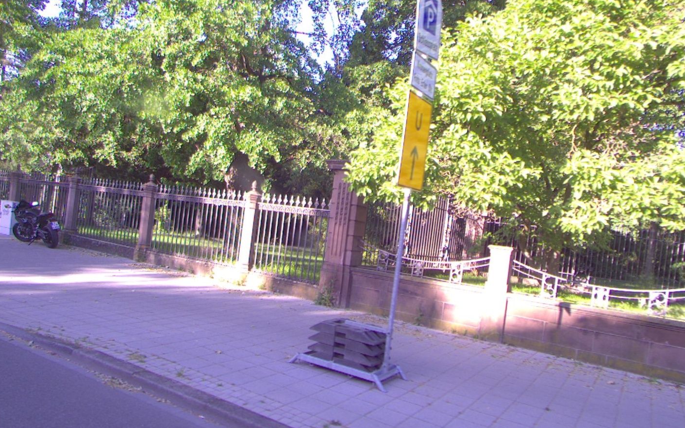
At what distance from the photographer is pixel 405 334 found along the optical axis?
7304 millimetres

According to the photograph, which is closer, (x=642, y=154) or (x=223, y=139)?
(x=642, y=154)

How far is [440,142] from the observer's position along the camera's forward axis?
7.01 metres

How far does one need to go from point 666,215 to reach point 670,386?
83.5 inches

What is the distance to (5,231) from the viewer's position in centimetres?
1587

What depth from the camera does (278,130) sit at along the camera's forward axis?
11.6 meters

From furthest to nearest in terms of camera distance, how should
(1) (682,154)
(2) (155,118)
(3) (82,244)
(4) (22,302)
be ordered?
(3) (82,244), (2) (155,118), (4) (22,302), (1) (682,154)

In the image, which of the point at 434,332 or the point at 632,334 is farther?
the point at 434,332

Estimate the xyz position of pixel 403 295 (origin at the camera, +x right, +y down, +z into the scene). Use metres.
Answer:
(1.09, 1.41, 8.43)

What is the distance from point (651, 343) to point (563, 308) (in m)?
1.18

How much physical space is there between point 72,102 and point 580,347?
1459 centimetres

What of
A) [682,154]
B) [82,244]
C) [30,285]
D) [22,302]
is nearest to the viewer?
[682,154]

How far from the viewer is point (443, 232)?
13464 millimetres

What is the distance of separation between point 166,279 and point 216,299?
2300 mm

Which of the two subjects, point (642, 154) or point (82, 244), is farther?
point (82, 244)

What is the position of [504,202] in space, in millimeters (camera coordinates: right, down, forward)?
(2334, -159, 6799)

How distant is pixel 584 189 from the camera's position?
6358mm

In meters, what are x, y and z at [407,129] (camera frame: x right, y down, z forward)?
(0.63, -0.78, 4.64)

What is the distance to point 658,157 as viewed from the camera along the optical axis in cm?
629

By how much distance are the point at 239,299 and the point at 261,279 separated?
1.32m

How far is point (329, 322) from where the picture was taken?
7665mm

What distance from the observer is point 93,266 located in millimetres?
11314

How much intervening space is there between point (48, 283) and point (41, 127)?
13.0 metres
